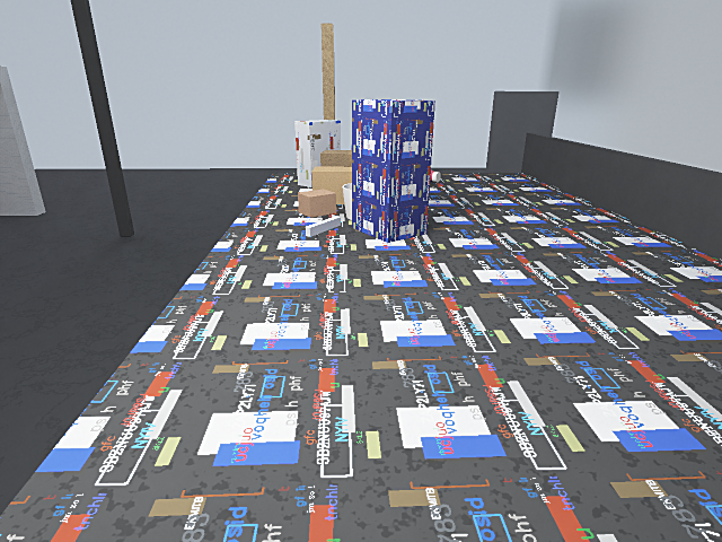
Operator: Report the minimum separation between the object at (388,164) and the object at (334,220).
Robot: About 3.1 cm
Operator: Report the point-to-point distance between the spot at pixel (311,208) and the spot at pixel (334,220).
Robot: About 9.4 cm
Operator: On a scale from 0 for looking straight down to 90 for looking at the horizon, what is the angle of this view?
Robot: About 68 degrees
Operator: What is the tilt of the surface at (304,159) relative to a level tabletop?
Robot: About 90 degrees
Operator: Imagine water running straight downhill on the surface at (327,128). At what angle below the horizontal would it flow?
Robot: About 89 degrees
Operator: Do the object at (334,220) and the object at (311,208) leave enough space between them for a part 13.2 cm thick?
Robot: No
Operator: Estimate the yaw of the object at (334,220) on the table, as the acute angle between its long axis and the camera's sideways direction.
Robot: About 56 degrees
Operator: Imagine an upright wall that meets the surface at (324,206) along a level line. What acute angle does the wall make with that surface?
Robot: About 0 degrees
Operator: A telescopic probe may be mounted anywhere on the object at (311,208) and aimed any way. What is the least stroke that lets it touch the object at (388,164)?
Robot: About 11.7 cm
